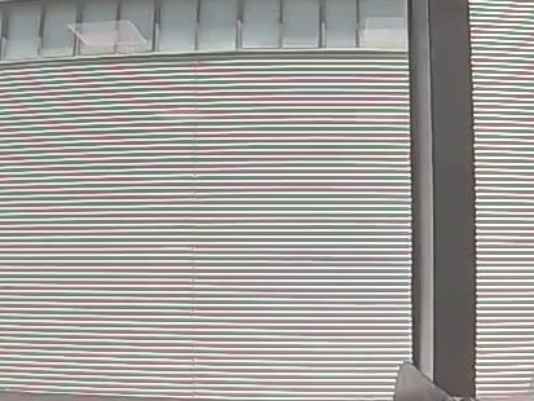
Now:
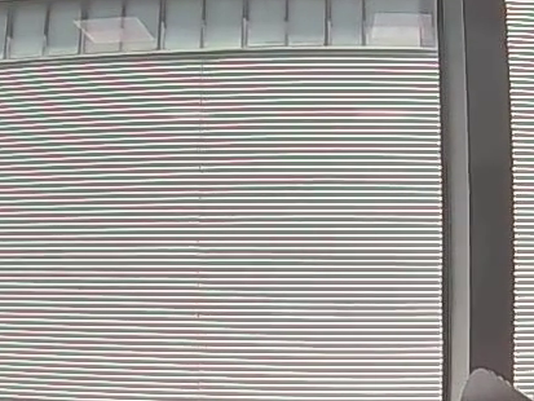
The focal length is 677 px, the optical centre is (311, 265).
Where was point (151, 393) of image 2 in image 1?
[136, 385]
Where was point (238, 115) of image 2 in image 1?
[219, 119]
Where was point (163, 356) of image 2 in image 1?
[147, 349]
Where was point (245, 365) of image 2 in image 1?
[224, 358]
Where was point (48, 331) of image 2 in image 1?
[37, 325]
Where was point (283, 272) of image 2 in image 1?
[261, 269]
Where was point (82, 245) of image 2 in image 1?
[70, 242]
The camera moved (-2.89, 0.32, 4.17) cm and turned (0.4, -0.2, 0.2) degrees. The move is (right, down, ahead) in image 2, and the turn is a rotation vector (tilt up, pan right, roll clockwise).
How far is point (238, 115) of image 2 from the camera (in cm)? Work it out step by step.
In image 1: (219, 119)
Lens distortion: small
Corrected for the turn = (219, 119) rotated by (-0.4, 0.2, -0.2) degrees = (221, 124)
Disparity in x = 221 − 238 = -17 px
Pixels from centre = 221 − 311 = -90 px
Depth = (focal length × move right − pixels from centre × move ahead) ÷ disparity = (677 × (-2.89) − (-90) × 4.17) ÷ (-17) = (-1956.53 − (-375.3)) ÷ (-17) = -1581.23 ÷ (-17) = 93.0 cm
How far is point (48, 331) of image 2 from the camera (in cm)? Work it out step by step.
In image 1: (37, 325)
Lens distortion: too large to triangulate
Estimated depth ≈ 92.8 cm
